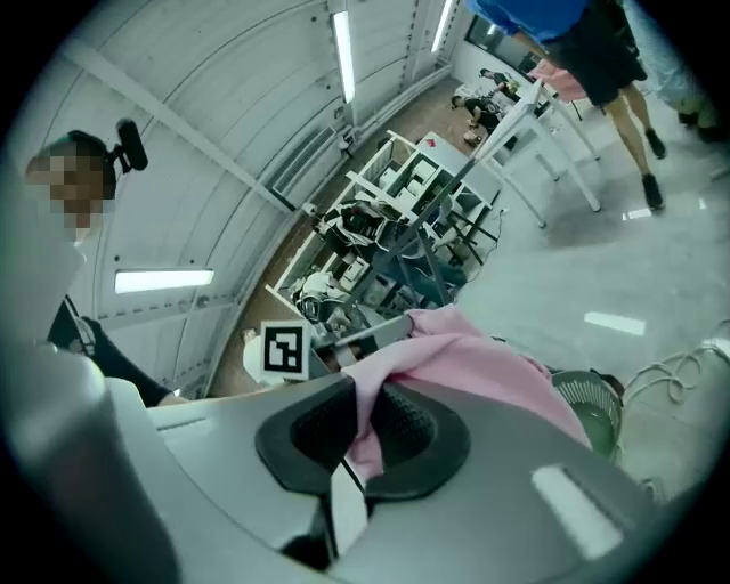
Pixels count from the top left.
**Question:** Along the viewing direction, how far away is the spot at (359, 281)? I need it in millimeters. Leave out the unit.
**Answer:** 2261

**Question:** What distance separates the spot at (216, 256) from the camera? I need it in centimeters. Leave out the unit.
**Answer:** 203.7

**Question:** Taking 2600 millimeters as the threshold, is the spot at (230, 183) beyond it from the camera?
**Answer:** No.

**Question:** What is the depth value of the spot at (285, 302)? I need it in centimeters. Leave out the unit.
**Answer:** 227.8

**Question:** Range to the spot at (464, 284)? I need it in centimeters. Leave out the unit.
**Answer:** 174.3

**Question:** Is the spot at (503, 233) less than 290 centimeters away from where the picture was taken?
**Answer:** Yes.

